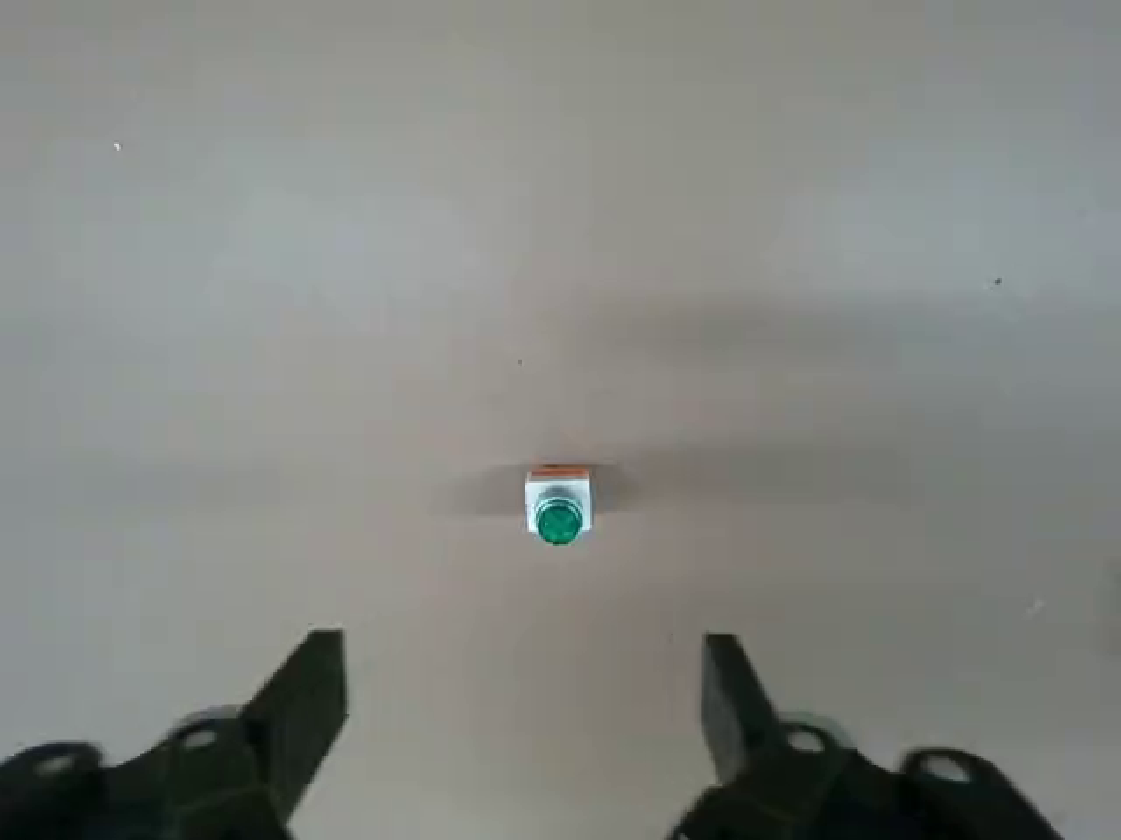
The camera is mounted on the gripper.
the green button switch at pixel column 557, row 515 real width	2.5 centimetres
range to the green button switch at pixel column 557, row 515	37.0 centimetres
